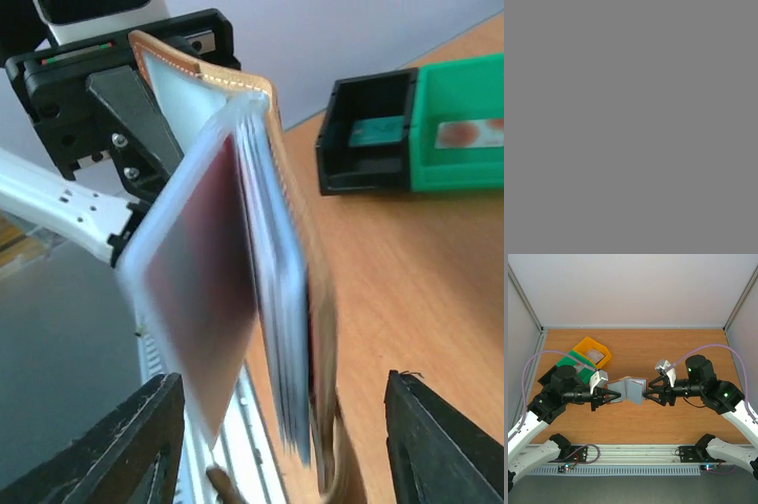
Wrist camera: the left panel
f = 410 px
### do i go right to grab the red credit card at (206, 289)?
no

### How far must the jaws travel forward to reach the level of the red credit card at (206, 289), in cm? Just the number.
1.7

